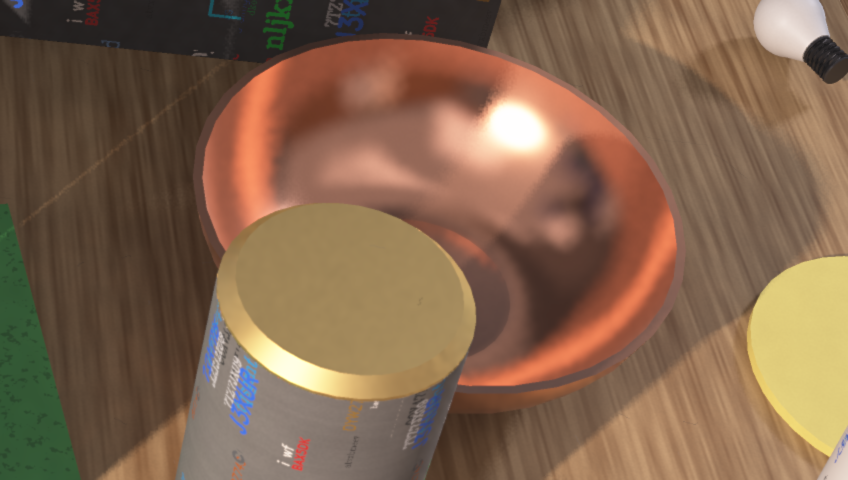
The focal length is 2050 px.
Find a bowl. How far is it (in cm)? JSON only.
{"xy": [473, 183], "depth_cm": 71.3}
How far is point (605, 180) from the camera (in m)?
0.697
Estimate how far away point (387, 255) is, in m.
0.521
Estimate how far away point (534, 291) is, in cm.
69.0
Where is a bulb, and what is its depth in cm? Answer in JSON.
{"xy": [800, 36], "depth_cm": 79.8}
